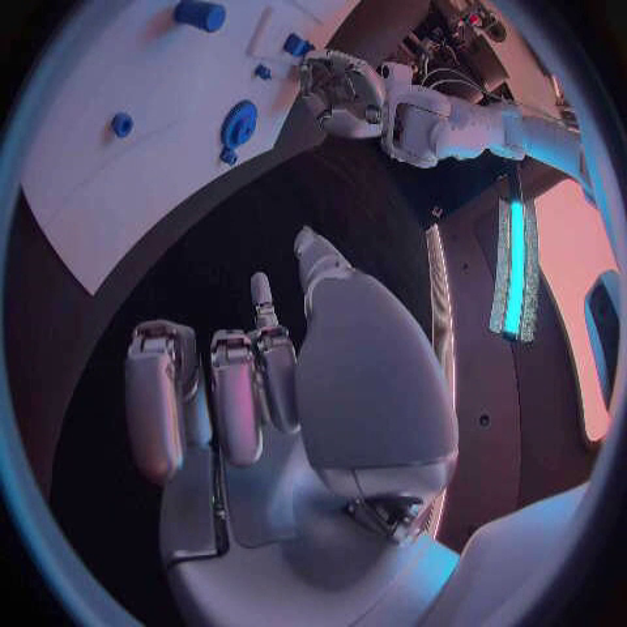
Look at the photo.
- Does point <195, 204> or point <169, 179> sit farther from the camera? Use a full sentence.
- Seen from the camera, of point <195, 204> and point <169, 179> the further one is point <195, 204>.
- Tell me if point <163, 257> is beyond 12 centimeters from the camera.
- Yes
- distance camera point <226, 137>
Use cm. Roughly is fine. Use a full sentence.
- The photo places point <226, 137> at a depth of 17 centimeters.
